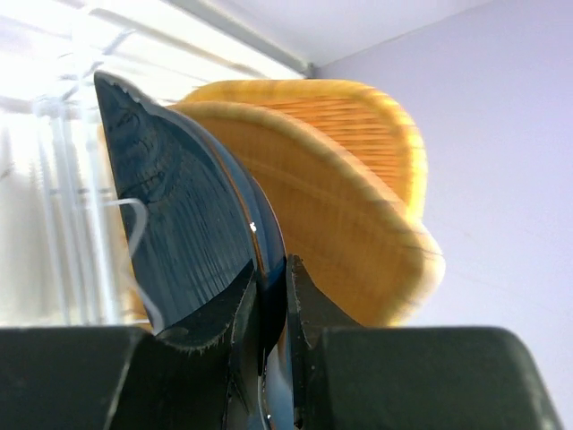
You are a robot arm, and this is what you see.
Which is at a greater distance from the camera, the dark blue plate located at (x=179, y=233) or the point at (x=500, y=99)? point at (x=500, y=99)
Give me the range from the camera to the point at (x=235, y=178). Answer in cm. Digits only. 14.0
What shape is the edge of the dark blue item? Curved and rounded
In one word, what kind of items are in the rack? Dishes
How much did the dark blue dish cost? I can't tell its price from the photo.
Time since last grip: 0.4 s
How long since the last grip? It has been 0.4 s since the last grip.
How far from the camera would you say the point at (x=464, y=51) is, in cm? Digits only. 48.7
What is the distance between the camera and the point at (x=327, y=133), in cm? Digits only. 24.7
